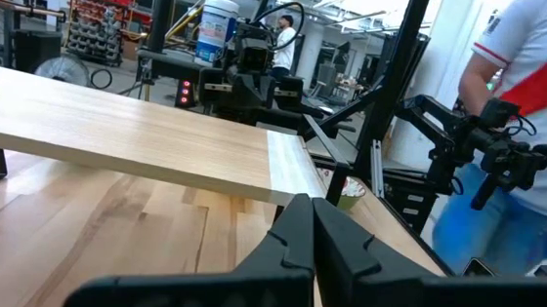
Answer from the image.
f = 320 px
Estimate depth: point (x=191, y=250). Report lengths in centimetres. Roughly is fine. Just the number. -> 38
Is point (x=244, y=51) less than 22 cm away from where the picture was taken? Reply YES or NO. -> NO
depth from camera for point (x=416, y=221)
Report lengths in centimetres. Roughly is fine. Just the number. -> 112
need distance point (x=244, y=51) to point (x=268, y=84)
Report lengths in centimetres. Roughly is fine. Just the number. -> 7
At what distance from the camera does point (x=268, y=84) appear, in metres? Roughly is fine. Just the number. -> 0.54
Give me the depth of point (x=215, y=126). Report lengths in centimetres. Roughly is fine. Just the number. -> 41
